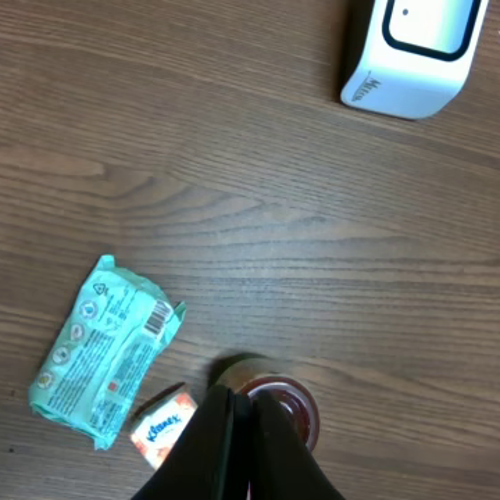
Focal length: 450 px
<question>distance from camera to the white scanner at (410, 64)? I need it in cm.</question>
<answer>33.9 cm</answer>
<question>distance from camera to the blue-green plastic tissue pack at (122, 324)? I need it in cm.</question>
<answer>33.2 cm</answer>
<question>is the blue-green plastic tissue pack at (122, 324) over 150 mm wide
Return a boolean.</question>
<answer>False</answer>
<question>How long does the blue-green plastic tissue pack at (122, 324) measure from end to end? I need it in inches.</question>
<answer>4.5 in</answer>
